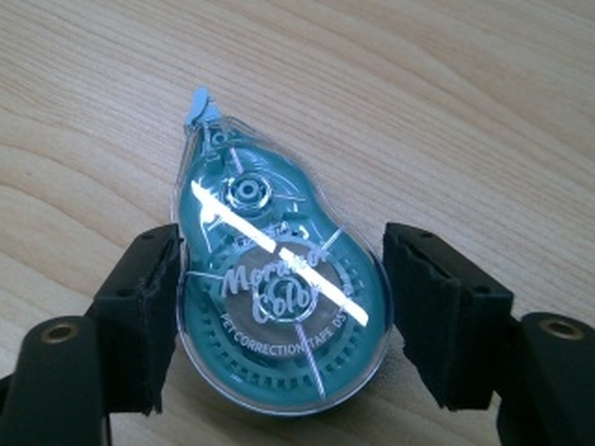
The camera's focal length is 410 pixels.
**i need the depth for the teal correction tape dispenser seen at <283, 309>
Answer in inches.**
3.1 in.

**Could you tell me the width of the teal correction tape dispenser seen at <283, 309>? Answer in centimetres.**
4.0 cm.

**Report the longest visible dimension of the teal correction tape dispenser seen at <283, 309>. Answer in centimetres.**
5.8 cm.

